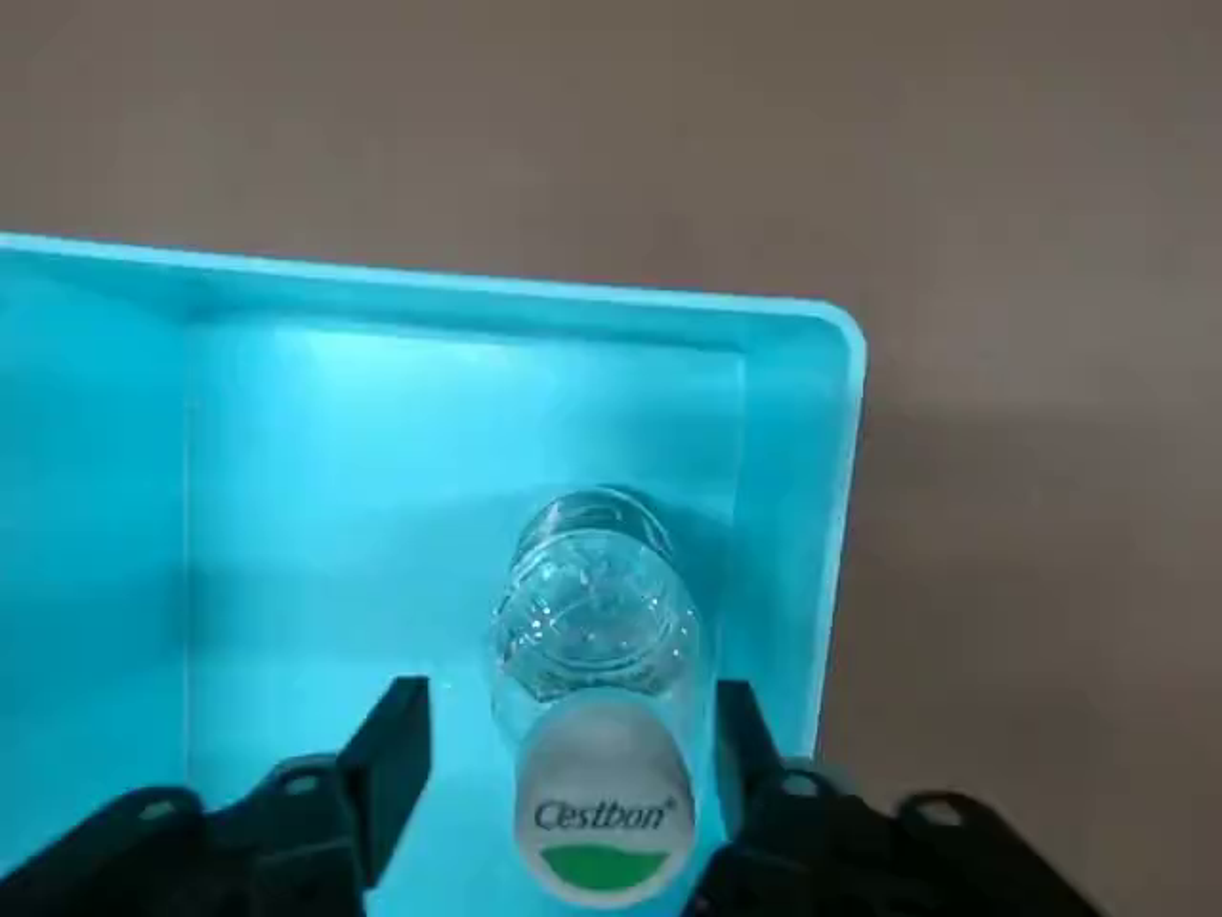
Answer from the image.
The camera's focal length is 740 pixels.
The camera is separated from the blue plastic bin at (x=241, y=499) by 0.294m.
